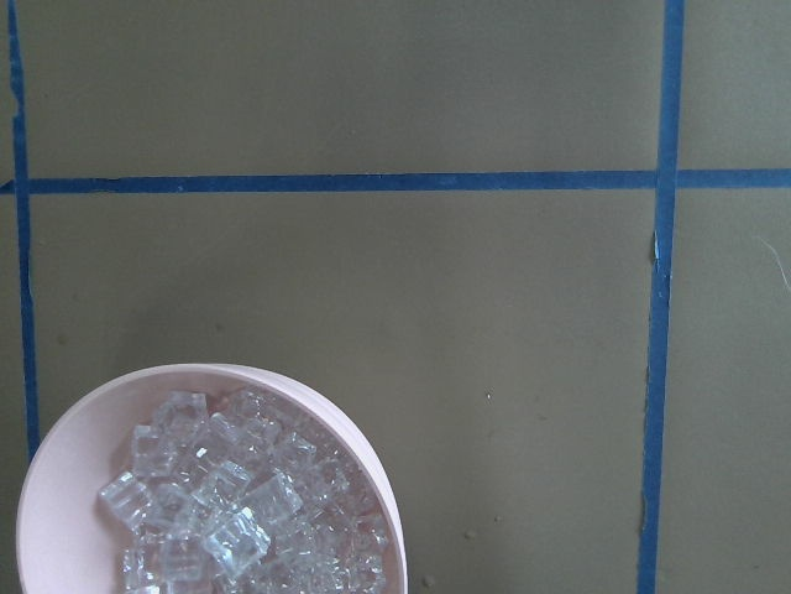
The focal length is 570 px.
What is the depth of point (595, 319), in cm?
33.2
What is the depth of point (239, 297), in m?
0.364
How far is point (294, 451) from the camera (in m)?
0.320
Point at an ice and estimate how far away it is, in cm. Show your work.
Position in the image: (127, 498)
Edge pixels: (113, 483), (145, 515)
Apparent size = √((145 − 113)² + (515 − 483)²) = 45 px
Real size ≈ 2.7 cm
Distance = focal length × real size / apparent size = 570 × 2.7 / 45 = 34.2 cm
